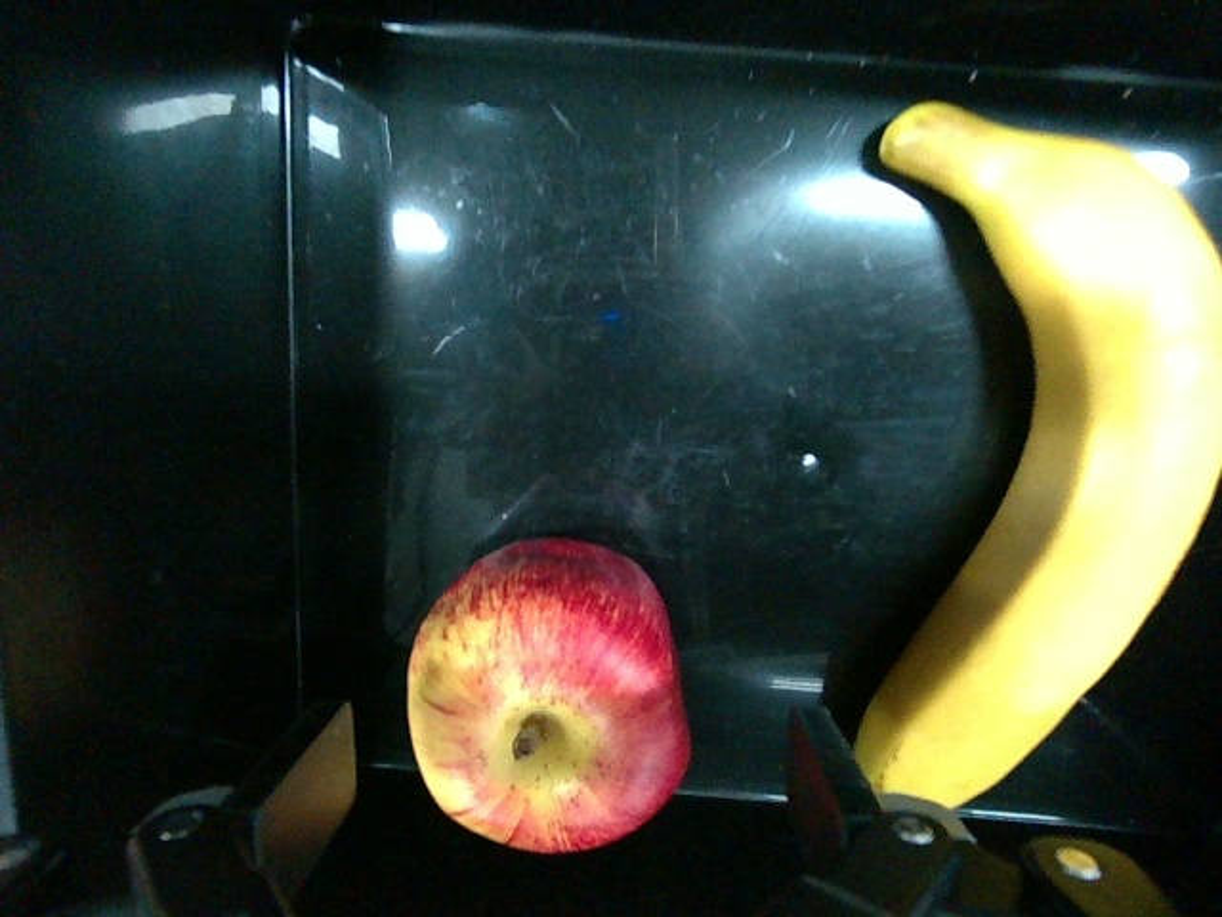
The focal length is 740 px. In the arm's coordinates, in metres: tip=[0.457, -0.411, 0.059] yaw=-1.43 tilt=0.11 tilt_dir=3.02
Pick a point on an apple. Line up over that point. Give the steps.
Apple: at (548, 692)
Spot straight below the gripper: (570, 746)
Error right in the image: about -0.004 m
Error up in the image: about 0.014 m
Image right, in the arm's axes = (cos(yaw), sin(yaw)) = (cos(-1.43), sin(-1.43)) = (0.140, -0.990)
Image up, in the arm's axes = (-sin(yaw), cos(yaw)) = (0.990, 0.140)
Move = error right * image right + error up * image up = -0.004 * (0.140, -0.990) + 0.014 * (0.990, 0.140) = (0.013, 0.006) m
Goal = tip + move = (0.457, -0.411) + (0.013, 0.006) = (0.470, -0.405) m
Length of the move = sqrt(0.013^2 + 0.006^2) = 0.014 m
Already lined up (within 0.02 m)? 0.014 < 0.02, so yes
